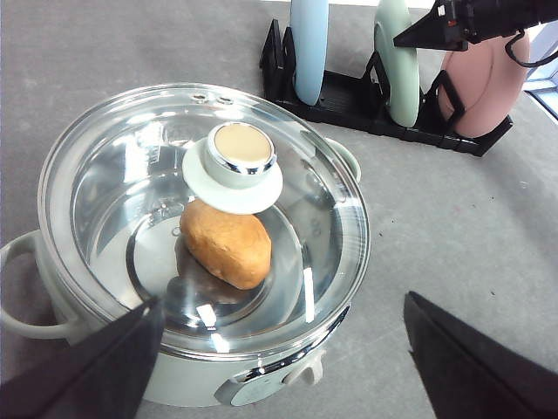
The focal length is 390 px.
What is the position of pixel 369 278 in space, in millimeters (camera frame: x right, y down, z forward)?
(95, 85, 478)

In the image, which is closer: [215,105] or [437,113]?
[215,105]

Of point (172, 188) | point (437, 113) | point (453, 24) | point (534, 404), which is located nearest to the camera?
point (534, 404)

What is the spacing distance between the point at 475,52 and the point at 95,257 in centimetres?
60.1

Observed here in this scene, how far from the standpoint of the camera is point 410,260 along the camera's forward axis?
51.7 cm

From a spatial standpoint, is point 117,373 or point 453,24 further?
point 453,24

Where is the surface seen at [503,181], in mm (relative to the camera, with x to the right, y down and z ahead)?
(372, -48, 696)

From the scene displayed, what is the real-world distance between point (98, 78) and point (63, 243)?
357 mm

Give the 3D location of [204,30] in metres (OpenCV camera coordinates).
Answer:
(-0.145, -0.301, 0.671)

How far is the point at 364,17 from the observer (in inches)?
35.27

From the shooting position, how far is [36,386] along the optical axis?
0.249 ft

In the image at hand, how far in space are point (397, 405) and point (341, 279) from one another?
181mm

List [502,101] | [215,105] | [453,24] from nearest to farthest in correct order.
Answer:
[215,105] < [453,24] < [502,101]

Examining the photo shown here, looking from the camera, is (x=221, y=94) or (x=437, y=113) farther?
(x=437, y=113)

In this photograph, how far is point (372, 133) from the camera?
2.140ft

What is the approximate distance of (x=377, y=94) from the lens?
2.168ft

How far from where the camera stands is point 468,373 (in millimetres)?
89

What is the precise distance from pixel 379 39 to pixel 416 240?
0.300m

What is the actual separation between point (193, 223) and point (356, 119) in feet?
1.253

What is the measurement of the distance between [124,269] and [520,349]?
46.8cm

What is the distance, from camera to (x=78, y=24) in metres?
0.578

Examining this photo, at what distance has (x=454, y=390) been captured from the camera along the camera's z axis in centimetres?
9.6

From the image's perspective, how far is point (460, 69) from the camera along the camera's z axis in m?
0.651
